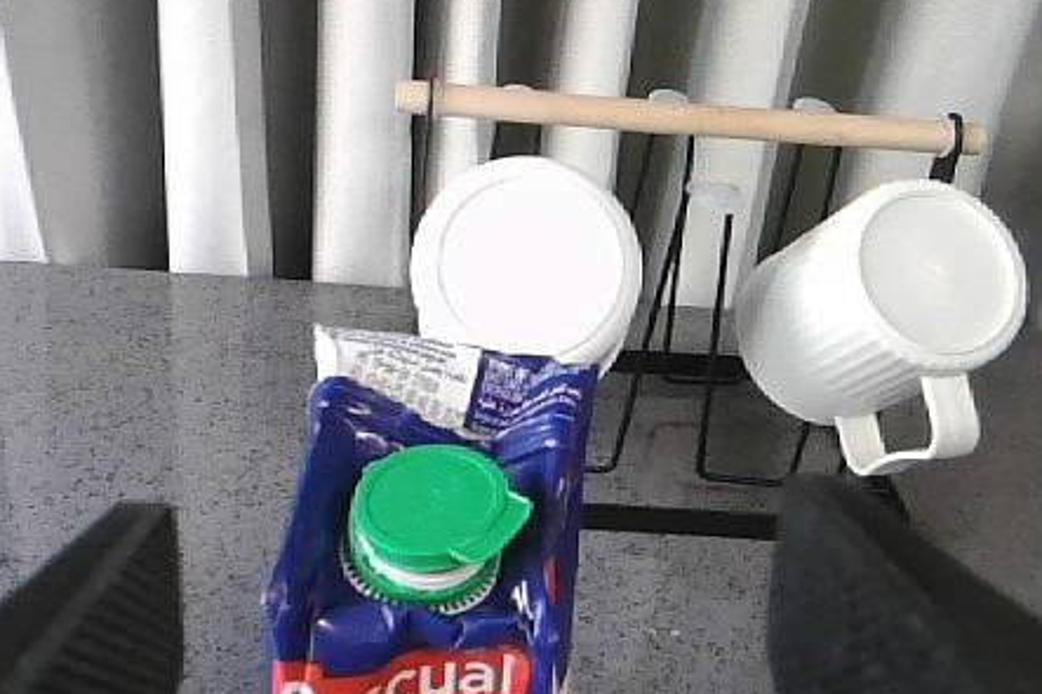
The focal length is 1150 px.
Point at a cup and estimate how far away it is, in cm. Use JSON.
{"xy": [876, 311], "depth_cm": 41.6}
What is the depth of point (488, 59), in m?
0.574
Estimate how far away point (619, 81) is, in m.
0.590
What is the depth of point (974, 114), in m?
0.607
